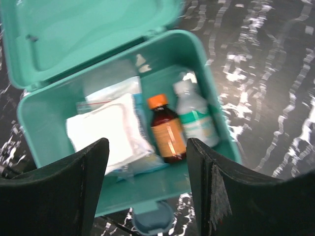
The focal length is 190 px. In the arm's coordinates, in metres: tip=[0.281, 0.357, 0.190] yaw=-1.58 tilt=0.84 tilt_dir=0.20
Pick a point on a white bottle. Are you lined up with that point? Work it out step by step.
White bottle: at (197, 123)
Going straight down, the gripper lands at: (169, 126)
Error right in the picture ≈ 0.037 m
Error up in the picture ≈ 0.004 m
Picture right, in the arm's axes = (cos(yaw), sin(yaw)) = (cos(-1.58), sin(-1.58)) = (-0.009, -1.000)
Picture up, in the arm's axes = (-sin(yaw), cos(yaw)) = (1.000, -0.009)
Move = error right × picture right + error up × picture up = 0.037 × (-0.009, -1.000) + 0.004 × (1.000, -0.009) = (0.004, -0.037) m
Target = tip + move = (0.281, 0.357) + (0.004, -0.037) = (0.285, 0.320) m
Length of the move = √(0.004² + (-0.037)²) = 0.037 m
Lined up (within 0.02 m)? 0.037 ≥ 0.02, so no
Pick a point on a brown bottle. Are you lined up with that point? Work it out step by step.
Brown bottle: at (166, 133)
Going straight down, the gripper lands at: (169, 126)
Error right in the picture ≈ -0.004 m
Error up in the picture ≈ -0.010 m
Picture right, in the arm's axes = (cos(yaw), sin(yaw)) = (cos(-1.58), sin(-1.58)) = (-0.009, -1.000)
Picture up, in the arm's axes = (-sin(yaw), cos(yaw)) = (1.000, -0.009)
Move = error right × picture right + error up × picture up = -0.004 × (-0.009, -1.000) + (-0.010) × (1.000, -0.009) = (-0.010, 0.004) m
Target = tip + move = (0.281, 0.357) + (-0.010, 0.004) = (0.271, 0.361) m
Length of the move = √((-0.010)² + 0.004²) = 0.011 m
Lined up (within 0.02 m)? 0.011 < 0.02, so yes
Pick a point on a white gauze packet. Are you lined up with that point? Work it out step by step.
White gauze packet: at (105, 130)
Going straight down, the gripper lands at: (169, 126)
Error right in the picture ≈ -0.085 m
Error up in the picture ≈ -0.006 m
Picture right, in the arm's axes = (cos(yaw), sin(yaw)) = (cos(-1.58), sin(-1.58)) = (-0.009, -1.000)
Picture up, in the arm's axes = (-sin(yaw), cos(yaw)) = (1.000, -0.009)
Move = error right × picture right + error up × picture up = -0.085 × (-0.009, -1.000) + (-0.006) × (1.000, -0.009) = (-0.005, 0.085) m
Target = tip + move = (0.281, 0.357) + (-0.005, 0.085) = (0.276, 0.442) m
Length of the move = √((-0.005)² + 0.085²) = 0.085 m
Lined up (within 0.02 m)? 0.085 ≥ 0.02, so no
